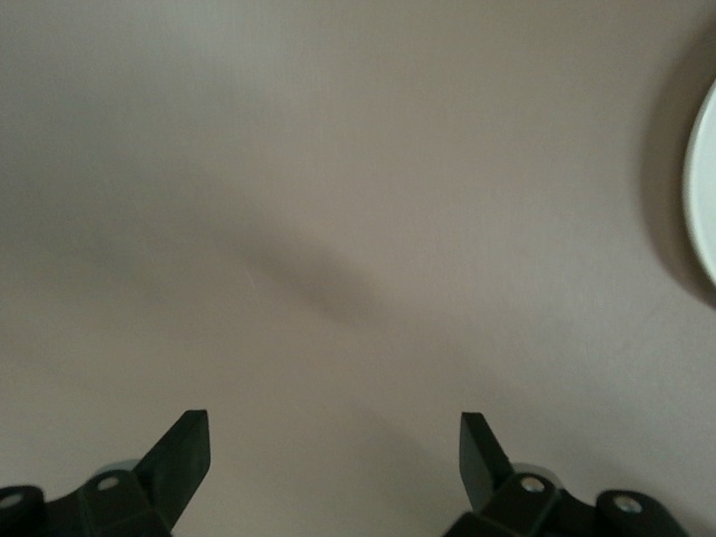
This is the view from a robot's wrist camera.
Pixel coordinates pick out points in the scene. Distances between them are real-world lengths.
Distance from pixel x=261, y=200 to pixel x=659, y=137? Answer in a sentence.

distance from pixel x=659, y=137 to pixel x=261, y=200 is roughly 22.3 cm

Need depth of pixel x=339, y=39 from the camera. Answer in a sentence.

Measured from the camera, pixel x=339, y=39 is 23.0 cm away.

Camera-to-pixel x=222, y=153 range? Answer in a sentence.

The range from the camera to pixel x=222, y=153 is 24.2 cm.

